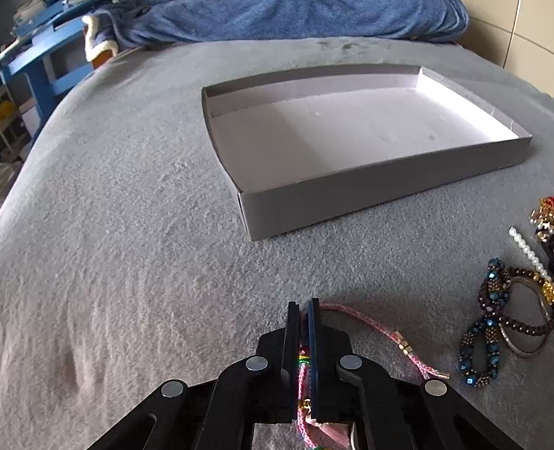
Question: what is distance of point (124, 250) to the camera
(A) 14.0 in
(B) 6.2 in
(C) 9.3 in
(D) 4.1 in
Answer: B

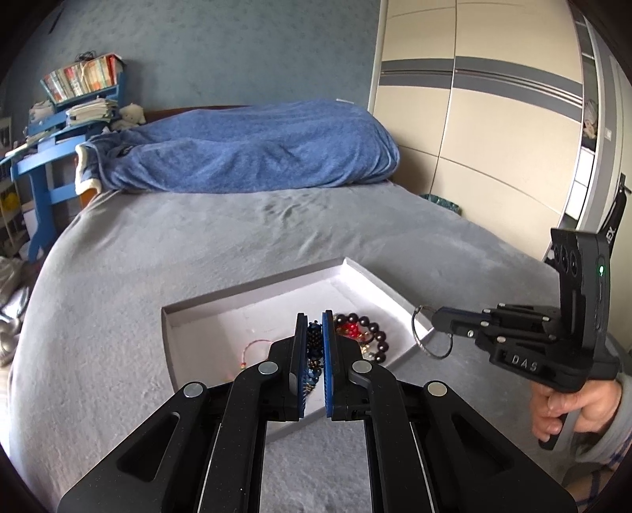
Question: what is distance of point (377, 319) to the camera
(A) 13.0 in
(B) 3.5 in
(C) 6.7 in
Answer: A

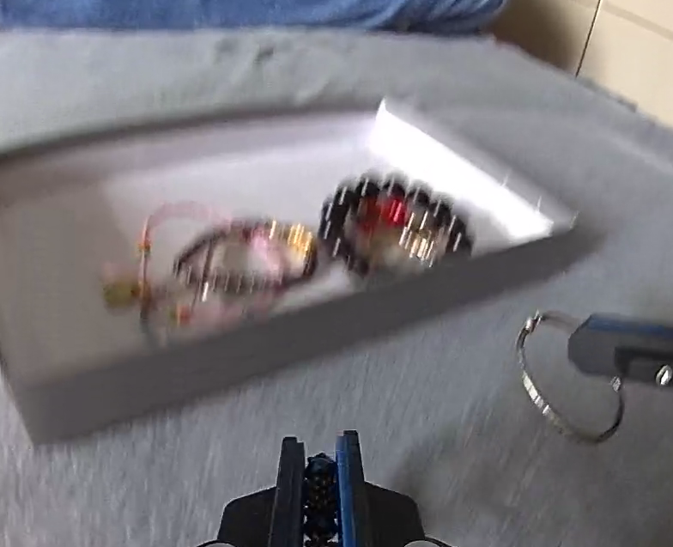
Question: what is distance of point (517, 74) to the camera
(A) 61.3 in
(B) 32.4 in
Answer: B

